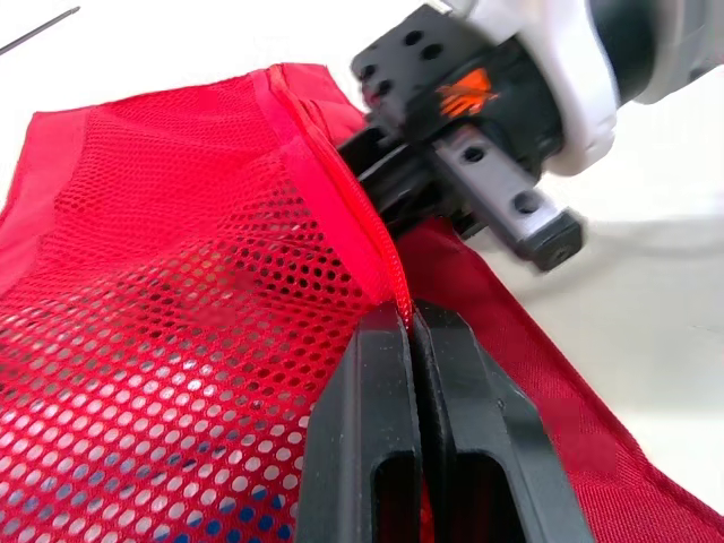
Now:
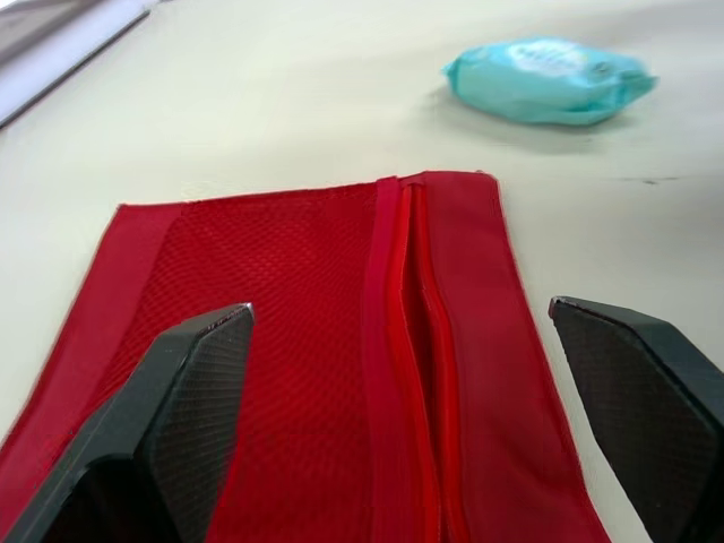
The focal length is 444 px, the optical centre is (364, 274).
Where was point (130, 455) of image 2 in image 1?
on the gripper
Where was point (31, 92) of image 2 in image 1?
out of view
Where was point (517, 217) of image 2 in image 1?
hidden
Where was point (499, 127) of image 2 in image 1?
hidden
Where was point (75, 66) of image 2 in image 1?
out of view
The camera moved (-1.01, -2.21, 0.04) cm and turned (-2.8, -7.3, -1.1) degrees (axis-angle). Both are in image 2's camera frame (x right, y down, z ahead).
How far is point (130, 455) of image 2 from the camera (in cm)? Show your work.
Match in image 1: it moves with the camera, so can't triangulate
Estimated depth ≈ 5.4 cm
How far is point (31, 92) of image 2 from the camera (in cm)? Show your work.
Match in image 1: out of view, so can't triangulate
Estimated depth ≈ 36.0 cm
